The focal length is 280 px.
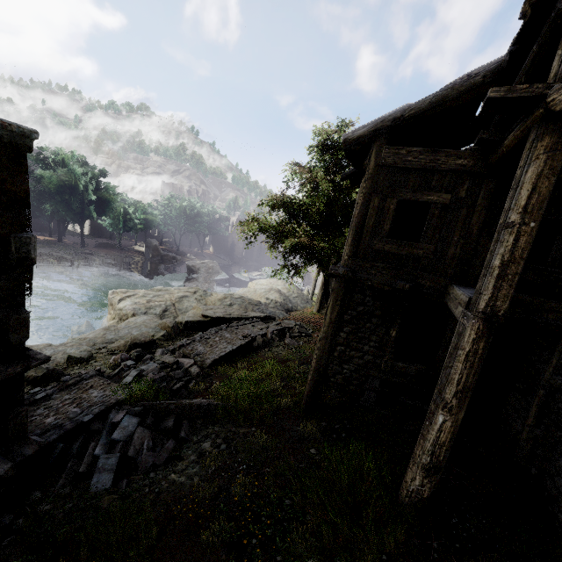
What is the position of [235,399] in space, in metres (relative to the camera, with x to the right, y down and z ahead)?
(-1.26, 3.32, 7.85)

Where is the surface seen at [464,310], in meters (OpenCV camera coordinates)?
(2.71, 0.43, 4.14)

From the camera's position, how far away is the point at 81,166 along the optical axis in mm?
36969

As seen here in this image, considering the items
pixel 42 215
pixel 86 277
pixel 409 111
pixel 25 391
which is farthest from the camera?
pixel 42 215

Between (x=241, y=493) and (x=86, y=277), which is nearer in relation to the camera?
(x=241, y=493)

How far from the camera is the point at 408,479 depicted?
4523 mm

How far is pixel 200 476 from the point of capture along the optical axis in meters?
5.45

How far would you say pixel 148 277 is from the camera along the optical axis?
1532 inches

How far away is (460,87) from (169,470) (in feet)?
31.8

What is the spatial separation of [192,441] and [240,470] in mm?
1589

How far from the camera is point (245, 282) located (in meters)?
51.8

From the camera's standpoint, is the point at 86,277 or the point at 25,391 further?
the point at 86,277

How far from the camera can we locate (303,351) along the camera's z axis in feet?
45.9

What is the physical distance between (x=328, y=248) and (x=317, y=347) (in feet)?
30.3

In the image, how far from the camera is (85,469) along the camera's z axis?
17.7 ft

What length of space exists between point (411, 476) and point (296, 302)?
23608 millimetres

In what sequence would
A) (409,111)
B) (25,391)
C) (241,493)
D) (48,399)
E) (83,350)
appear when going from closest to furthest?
(241,493) < (409,111) < (48,399) < (25,391) < (83,350)

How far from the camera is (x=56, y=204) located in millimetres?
35969

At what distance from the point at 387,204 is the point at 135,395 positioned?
7960mm

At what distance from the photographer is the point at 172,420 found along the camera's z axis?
690cm

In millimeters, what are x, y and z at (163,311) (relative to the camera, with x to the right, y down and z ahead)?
(-7588, 1961, 18188)

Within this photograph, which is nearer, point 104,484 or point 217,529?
point 217,529

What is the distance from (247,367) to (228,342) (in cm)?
244
